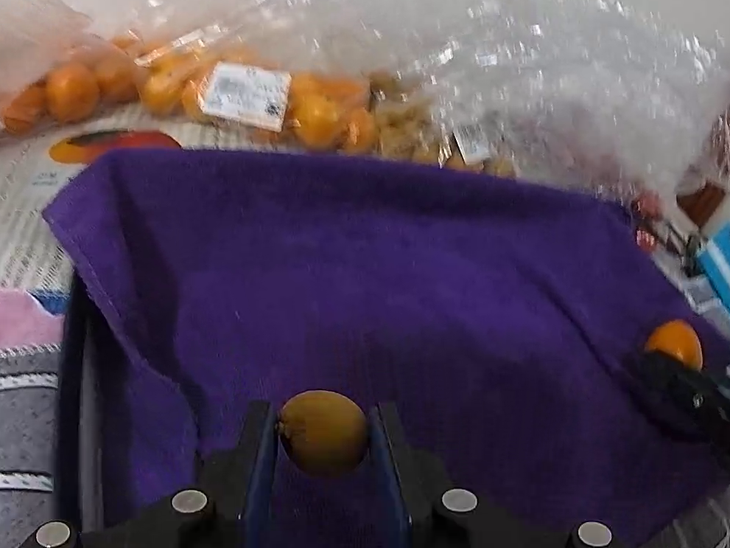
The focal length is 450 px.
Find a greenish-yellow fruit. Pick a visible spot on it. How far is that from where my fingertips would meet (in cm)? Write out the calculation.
Where the fingertips would meet: at (321, 418), depth ≈ 13.1 cm
Greenish-yellow fruit: at (323, 425), depth ≈ 11.4 cm
Ahead = object depth − fingertip depth = 11.4 − 13.1 = -1.7 cm
Right of the fingertips ≈ 0.0 cm
Down from the fingertips ≈ -0.3 cm
Straight-line distance = √(ahead² + right² + down²) = √((-1.7)² + 0.0² + (-0.3)²) = 1.7 cm
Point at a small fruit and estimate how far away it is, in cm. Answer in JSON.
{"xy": [73, 92], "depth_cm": 24.3}
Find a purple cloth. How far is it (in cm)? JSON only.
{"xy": [486, 304], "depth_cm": 22.1}
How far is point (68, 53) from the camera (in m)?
0.242
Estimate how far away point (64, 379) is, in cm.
11.5
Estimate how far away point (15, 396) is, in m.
0.133
